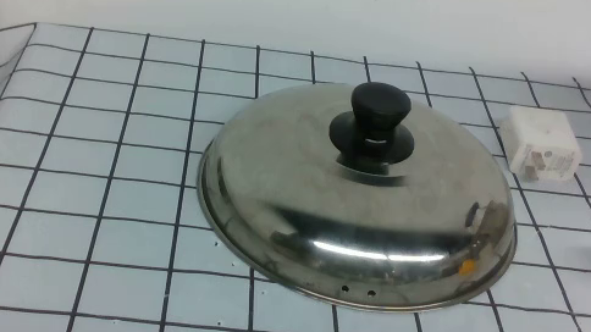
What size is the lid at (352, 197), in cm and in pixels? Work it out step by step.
Real size ≈ 21.1 cm
Edge pixels: (200, 197), (511, 197)
Size in the image = 511 − 200 = 311 px
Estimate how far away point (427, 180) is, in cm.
48.4
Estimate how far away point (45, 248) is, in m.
0.447
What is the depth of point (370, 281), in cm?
43.9
